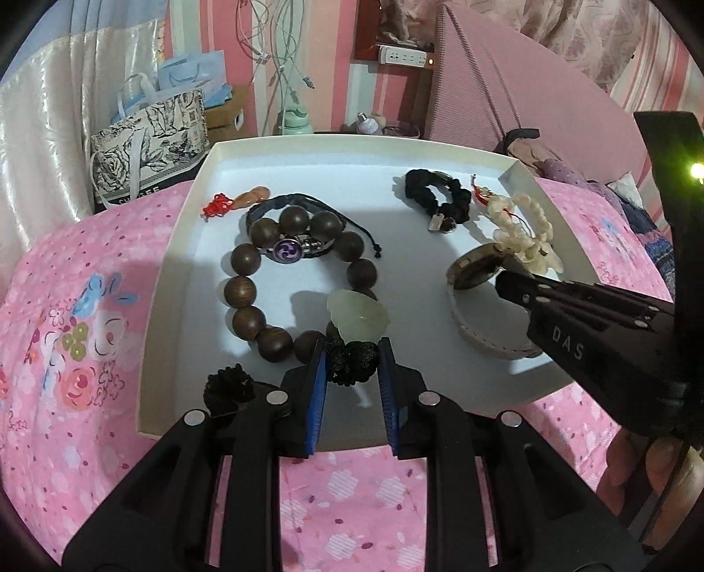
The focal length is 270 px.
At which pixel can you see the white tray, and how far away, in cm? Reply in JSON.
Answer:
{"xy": [176, 264], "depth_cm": 14.5}

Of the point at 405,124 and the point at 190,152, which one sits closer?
the point at 190,152

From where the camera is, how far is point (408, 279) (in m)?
0.181

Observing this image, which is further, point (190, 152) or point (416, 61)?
point (416, 61)

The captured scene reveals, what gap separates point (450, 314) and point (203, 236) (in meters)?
0.186

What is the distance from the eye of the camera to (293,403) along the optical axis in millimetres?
75

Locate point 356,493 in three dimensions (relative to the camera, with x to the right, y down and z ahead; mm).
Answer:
(2, 107, 106)

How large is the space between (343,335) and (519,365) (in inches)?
4.93

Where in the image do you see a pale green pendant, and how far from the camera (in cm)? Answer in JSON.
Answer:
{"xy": [359, 315], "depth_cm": 13.3}

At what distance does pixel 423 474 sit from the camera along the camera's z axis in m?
0.113

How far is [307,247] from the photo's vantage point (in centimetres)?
17.0

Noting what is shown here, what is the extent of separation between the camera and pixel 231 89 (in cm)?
53.5

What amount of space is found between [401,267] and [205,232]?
5.91 inches

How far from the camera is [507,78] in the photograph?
59.6cm

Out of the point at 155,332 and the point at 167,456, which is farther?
the point at 155,332

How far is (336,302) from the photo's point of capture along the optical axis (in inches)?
5.42

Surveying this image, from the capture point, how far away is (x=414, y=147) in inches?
9.45

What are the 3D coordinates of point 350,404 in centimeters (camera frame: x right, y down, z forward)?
(-0.1, 6.5, 13.2)

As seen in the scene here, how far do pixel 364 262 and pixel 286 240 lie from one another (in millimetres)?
50
